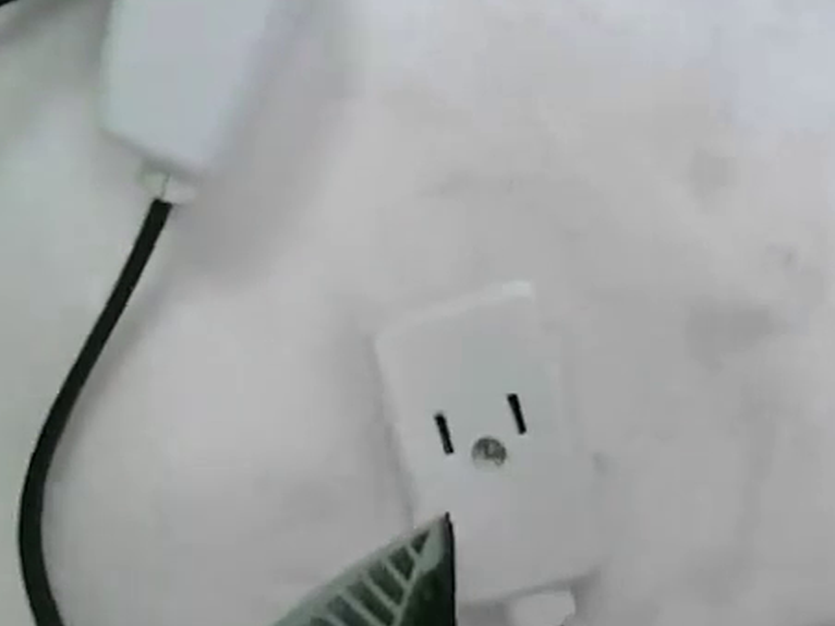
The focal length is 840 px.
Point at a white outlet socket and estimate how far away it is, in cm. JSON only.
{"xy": [492, 457], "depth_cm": 14.1}
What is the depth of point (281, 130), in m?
0.132
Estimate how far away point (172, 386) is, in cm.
14.2
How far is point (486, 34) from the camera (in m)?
0.128
